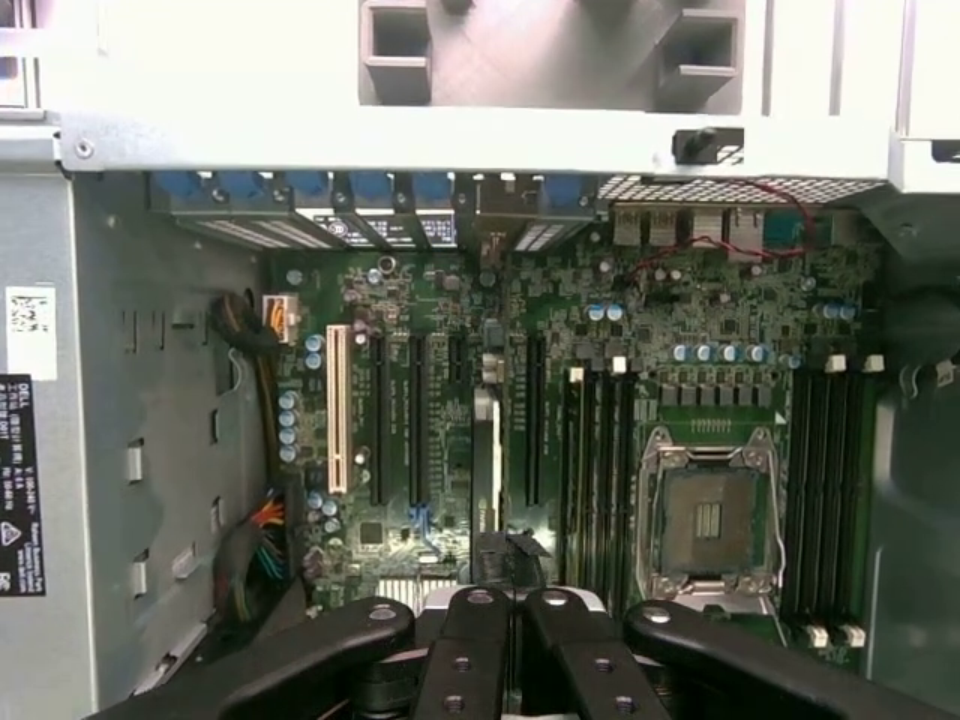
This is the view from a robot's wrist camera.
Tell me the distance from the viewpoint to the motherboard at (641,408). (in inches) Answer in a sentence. Looking through the camera, the motherboard at (641,408) is about 12.4 in away.
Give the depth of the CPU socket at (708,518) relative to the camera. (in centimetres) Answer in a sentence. The CPU socket at (708,518) lies at roughly 32.0 cm from the camera.
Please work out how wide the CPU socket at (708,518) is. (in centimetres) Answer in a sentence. The CPU socket at (708,518) has a width of 7.8 cm.
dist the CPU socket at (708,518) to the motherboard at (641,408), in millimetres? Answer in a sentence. The segment joining the CPU socket at (708,518) and the motherboard at (641,408) has a length of 72 mm.
